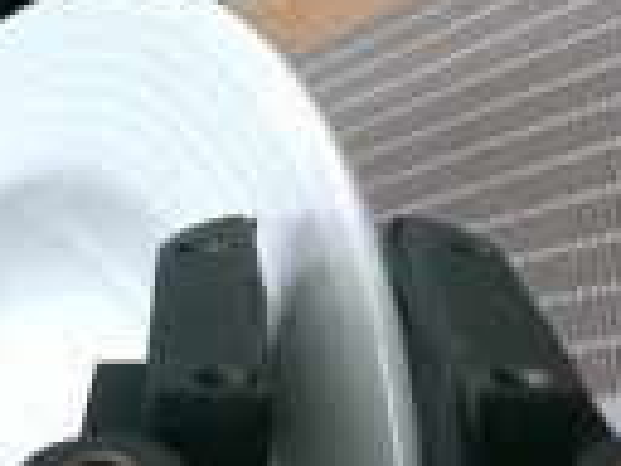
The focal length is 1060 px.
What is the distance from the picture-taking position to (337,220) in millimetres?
102

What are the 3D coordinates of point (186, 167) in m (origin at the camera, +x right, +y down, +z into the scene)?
(-0.018, -0.010, 0.153)

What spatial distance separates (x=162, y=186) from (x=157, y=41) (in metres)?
0.02

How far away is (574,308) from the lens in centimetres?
22.4

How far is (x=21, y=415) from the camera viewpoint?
0.19 metres

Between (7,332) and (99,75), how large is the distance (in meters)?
0.06

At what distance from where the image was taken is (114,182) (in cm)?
17.2

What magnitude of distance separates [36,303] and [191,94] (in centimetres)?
6.4

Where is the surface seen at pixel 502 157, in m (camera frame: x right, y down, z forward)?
(0.047, -0.019, 0.265)

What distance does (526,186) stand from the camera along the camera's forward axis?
25.4 centimetres

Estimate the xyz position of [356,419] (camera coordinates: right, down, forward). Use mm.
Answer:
(4, 16, 90)

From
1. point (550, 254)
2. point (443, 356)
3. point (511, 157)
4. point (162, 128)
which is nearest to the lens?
point (443, 356)

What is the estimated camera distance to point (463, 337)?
8.4 cm

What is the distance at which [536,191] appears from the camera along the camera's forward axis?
25.0cm

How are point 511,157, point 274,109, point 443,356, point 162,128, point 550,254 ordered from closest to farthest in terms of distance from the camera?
point 443,356 < point 274,109 < point 162,128 < point 550,254 < point 511,157

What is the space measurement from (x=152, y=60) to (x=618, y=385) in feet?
0.36

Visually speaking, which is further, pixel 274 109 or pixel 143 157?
pixel 143 157

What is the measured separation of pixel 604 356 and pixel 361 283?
0.13 metres

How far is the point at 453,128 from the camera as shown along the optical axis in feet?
0.94

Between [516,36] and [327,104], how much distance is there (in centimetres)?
7.4

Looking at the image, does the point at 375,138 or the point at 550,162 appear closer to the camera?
the point at 550,162

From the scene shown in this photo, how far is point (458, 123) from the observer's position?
28.6 cm
